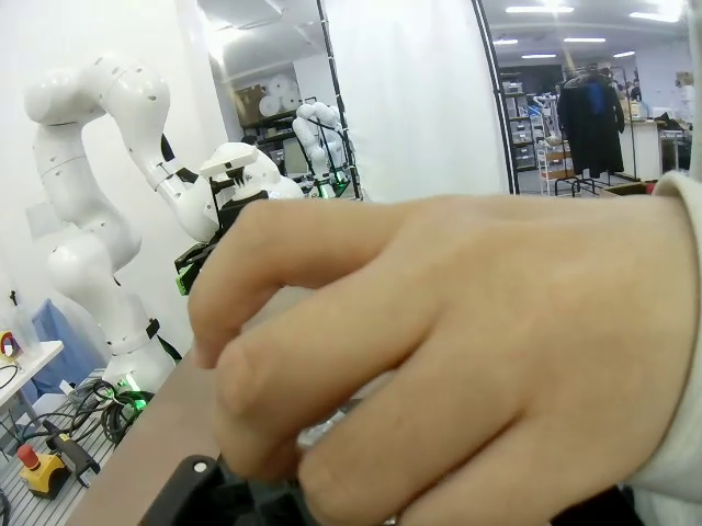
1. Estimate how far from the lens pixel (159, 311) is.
approximately 5.9 feet
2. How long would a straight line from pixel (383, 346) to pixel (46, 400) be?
approximately 6.0 feet
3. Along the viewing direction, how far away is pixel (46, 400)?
approximately 4.1 feet
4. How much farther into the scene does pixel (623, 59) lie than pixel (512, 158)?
approximately 6.7 feet
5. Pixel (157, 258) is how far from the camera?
approximately 5.6 feet
